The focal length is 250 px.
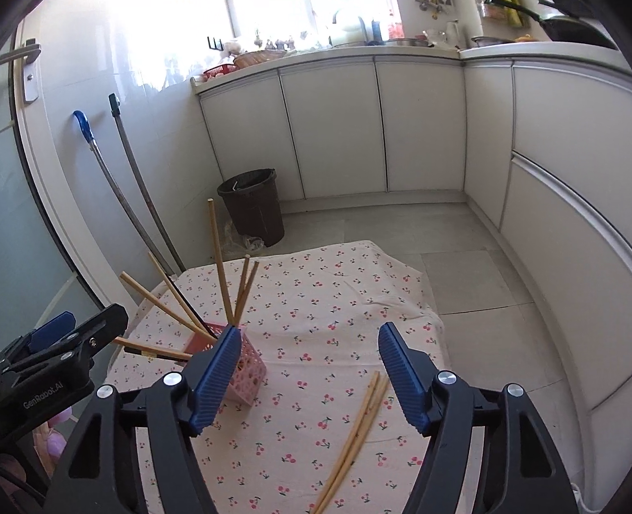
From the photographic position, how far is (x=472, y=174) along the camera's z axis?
95.7 cm

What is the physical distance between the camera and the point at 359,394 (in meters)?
0.294

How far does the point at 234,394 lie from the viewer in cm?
27.5

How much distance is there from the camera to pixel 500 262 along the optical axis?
2.542ft

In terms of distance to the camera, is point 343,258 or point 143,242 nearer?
point 343,258

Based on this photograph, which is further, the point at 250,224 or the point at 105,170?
the point at 250,224

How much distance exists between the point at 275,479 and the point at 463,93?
1.337 metres

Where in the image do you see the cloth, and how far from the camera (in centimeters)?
(336, 297), 43.3 centimeters

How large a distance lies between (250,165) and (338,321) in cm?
98.9

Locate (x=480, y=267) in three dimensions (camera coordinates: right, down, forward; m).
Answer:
(0.599, 0.035, 0.777)

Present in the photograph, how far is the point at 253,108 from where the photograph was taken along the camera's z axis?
0.957 meters

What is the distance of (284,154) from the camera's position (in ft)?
3.580

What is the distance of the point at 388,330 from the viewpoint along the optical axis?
0.353ft

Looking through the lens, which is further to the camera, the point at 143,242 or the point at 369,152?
the point at 369,152

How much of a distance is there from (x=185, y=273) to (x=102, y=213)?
0.306 m

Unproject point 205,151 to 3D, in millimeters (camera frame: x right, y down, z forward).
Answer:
(-511, -500, 1028)

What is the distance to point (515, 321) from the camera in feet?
1.866

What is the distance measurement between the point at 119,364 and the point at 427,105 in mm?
1341
